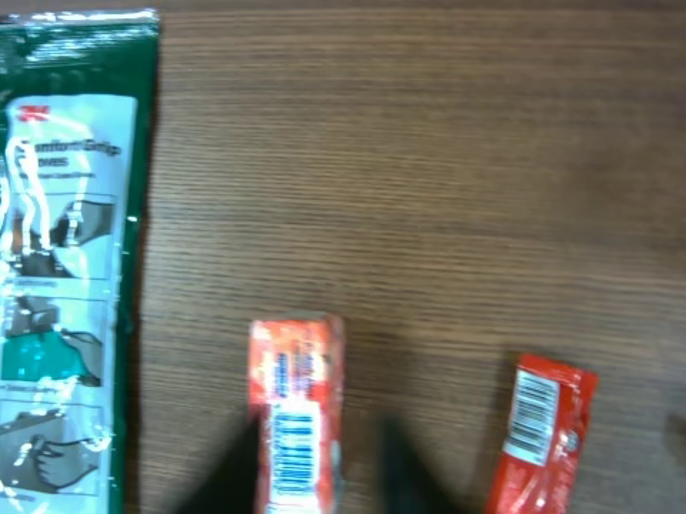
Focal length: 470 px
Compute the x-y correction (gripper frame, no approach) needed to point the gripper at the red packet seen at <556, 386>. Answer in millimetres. right 92 millimetres, then down 51 millimetres
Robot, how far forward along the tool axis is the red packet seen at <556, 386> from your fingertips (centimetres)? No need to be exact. 7 centimetres
